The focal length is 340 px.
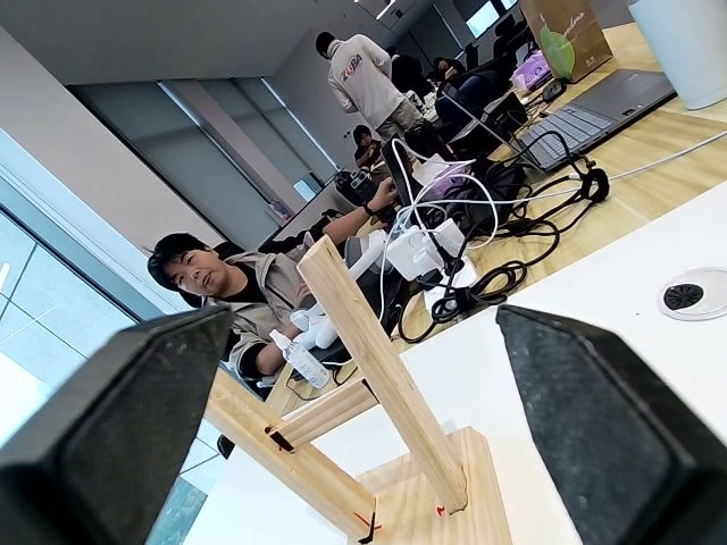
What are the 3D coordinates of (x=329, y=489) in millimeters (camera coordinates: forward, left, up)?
(282, 27, -161)

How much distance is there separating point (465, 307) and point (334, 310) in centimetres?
31.3

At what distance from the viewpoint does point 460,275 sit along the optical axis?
1.706 ft

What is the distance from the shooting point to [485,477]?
0.868ft

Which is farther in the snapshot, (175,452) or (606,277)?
(606,277)

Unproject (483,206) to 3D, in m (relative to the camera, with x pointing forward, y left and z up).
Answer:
(0.639, -0.223, 0.161)

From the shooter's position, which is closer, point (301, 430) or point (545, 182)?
point (301, 430)

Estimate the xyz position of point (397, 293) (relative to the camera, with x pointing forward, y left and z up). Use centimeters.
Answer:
(65.7, -6.5, -0.1)

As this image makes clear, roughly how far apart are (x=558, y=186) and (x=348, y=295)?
525mm

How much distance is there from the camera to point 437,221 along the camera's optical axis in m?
0.619

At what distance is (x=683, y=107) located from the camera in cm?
48.8

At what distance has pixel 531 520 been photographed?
0.775 feet

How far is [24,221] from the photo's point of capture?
5.011 ft

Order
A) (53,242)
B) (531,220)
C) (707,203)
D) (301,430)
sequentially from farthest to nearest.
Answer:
(53,242) → (531,220) → (707,203) → (301,430)

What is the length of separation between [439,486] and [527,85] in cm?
138.6

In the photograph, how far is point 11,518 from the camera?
0.147 feet

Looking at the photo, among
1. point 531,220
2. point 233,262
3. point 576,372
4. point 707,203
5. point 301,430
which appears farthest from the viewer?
point 233,262

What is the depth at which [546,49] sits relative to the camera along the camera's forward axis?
3.101 feet

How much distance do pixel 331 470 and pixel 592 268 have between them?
33.5 centimetres

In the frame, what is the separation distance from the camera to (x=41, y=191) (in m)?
1.420

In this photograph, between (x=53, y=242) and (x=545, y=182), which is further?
(x=53, y=242)

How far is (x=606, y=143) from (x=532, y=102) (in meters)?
0.642

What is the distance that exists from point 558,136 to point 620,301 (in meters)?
0.467
